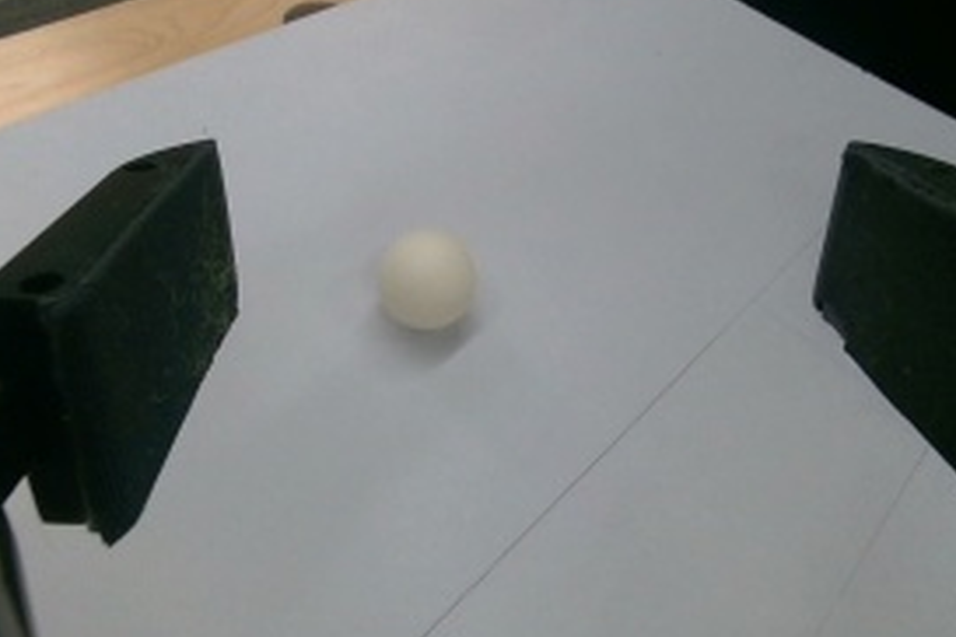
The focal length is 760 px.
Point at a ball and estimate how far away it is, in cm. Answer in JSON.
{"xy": [428, 274], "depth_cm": 29.3}
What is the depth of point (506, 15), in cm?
49.7
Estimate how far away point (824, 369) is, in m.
0.337
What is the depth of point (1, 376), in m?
0.070
